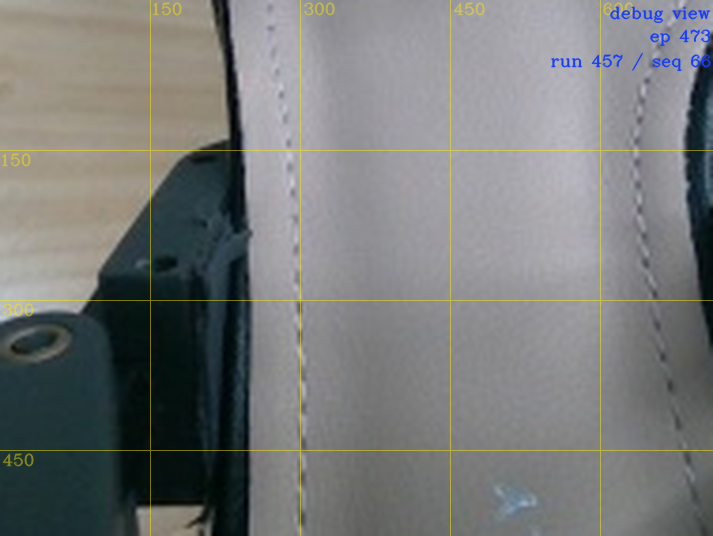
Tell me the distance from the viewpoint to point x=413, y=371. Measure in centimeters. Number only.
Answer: 9
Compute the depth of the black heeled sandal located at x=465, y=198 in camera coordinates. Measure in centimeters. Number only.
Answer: 9
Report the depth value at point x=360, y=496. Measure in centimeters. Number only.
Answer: 8
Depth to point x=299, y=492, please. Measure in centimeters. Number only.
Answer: 8
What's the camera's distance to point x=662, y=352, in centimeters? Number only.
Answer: 8
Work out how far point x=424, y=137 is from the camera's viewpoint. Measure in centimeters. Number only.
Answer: 9
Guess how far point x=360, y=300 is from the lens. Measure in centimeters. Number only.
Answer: 9
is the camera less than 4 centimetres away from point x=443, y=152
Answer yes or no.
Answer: no
